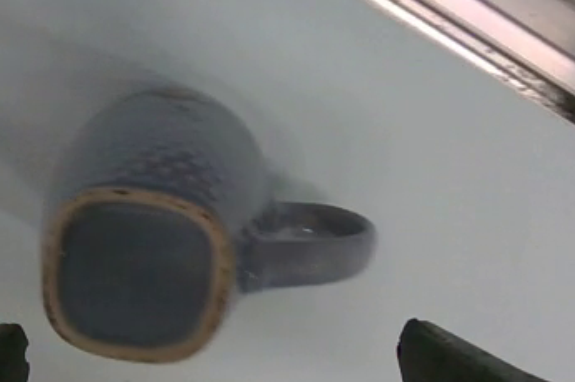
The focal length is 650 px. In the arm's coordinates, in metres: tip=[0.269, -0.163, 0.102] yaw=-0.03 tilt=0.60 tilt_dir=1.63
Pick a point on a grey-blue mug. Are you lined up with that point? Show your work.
Grey-blue mug: pixel (167, 225)
Going straight down, the gripper lands at: (211, 336)
Gap right in the image ≈ -0.010 m
Gap up in the image ≈ 0.027 m
Image right, in the arm's axes = (cos(yaw), sin(yaw)) = (cos(-0.03), sin(-0.03)) = (1.000, -0.030)
Image up, in the arm's axes = (-sin(yaw), cos(yaw)) = (0.030, 1.000)
Move = gap right × image right + gap up × image up = -0.010 × (1.000, -0.030) + 0.027 × (0.030, 1.000) = (-0.009, 0.027) m
Goal = tip + move = (0.269, -0.163) + (-0.009, 0.027) = (0.260, -0.136) m
Length of the move = √((-0.009)² + 0.027²) = 0.028 m
Lined up (within 0.02 m)? 0.028 ≥ 0.02, so no
